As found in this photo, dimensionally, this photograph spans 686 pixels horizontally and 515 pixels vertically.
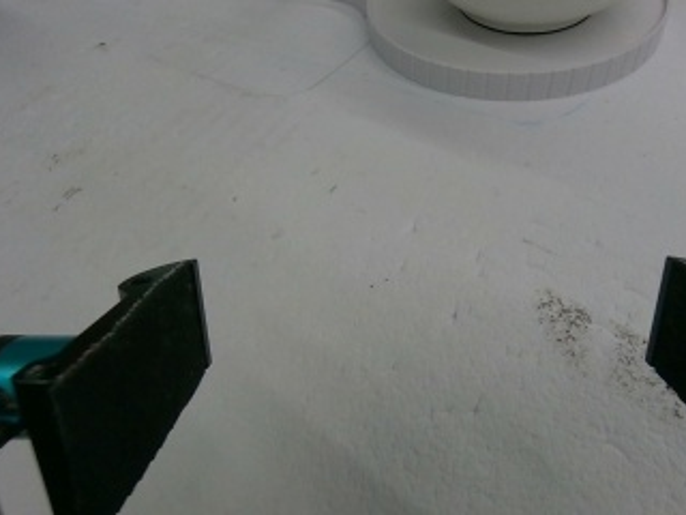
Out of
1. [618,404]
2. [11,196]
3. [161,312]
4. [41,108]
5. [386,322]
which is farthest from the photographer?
[41,108]

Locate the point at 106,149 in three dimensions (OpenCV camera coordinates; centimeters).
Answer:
(-12.1, -5.6, 24.7)

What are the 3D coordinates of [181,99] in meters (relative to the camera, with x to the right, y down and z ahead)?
(-0.089, -0.088, 0.265)

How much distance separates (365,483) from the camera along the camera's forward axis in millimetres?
131

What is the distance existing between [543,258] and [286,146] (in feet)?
0.424

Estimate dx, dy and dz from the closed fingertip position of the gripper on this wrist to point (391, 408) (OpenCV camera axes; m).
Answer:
(-0.002, 0.040, 0.031)

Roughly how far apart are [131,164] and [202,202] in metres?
0.053

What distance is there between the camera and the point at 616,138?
0.199 metres

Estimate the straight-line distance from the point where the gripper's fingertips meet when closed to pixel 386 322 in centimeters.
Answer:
5.2

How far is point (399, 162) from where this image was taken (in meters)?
0.209

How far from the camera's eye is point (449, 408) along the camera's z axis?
0.140 metres

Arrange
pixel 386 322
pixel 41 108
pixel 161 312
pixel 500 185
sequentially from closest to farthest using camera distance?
1. pixel 161 312
2. pixel 386 322
3. pixel 500 185
4. pixel 41 108

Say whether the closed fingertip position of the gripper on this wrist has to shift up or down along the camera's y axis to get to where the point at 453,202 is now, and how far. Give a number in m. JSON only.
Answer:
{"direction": "up", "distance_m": 0.029}

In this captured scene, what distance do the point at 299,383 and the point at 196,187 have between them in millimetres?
111

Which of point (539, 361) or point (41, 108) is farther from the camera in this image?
point (41, 108)

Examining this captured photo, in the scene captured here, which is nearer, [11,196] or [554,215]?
[554,215]

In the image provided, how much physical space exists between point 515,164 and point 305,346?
119 millimetres

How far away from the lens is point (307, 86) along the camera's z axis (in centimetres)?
25.6

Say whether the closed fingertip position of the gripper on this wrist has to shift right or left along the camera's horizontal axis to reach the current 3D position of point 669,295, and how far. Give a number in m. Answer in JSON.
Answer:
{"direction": "right", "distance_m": 0.046}

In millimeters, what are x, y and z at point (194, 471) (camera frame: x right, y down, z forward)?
(-44, 64, 142)

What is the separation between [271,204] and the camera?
204 millimetres

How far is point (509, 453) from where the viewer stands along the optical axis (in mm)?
129

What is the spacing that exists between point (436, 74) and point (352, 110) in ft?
0.151

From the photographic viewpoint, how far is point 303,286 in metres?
0.176

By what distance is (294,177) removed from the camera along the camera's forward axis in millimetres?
213

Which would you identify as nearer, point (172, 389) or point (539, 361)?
point (172, 389)

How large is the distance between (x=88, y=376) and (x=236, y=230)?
13.7cm
